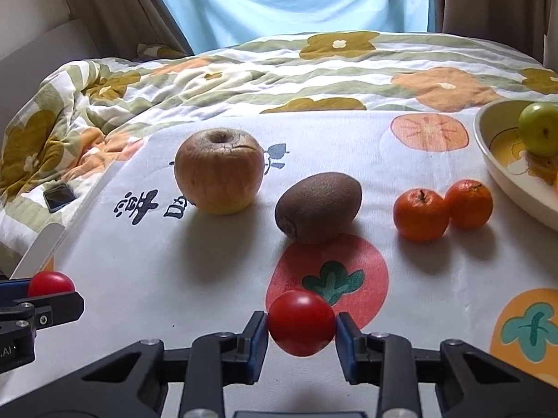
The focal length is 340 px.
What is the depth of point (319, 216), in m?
0.222
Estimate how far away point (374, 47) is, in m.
0.993
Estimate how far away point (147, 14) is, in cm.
127.8
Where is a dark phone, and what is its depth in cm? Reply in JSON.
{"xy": [60, 196], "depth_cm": 72.0}
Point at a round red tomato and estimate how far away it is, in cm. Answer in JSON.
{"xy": [301, 322], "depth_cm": 12.8}
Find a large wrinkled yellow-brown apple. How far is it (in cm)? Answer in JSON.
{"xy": [219, 170], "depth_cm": 23.6}
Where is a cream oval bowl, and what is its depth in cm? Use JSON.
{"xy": [521, 196], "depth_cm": 20.7}
